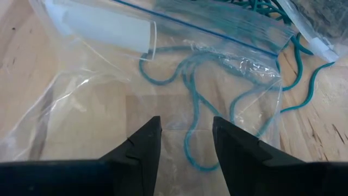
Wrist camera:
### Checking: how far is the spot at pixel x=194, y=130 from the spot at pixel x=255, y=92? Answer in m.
Straight line: 0.059 meters.

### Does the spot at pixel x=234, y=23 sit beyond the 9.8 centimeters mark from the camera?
Yes.

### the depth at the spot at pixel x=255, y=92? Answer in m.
0.136 meters or so.

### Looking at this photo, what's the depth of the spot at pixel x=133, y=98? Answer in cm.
Approximately 11.6 centimeters.

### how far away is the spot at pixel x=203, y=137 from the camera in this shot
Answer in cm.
11.5 centimeters.

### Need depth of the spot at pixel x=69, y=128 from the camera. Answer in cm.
The camera is 10.2 centimeters from the spot at pixel x=69, y=128.

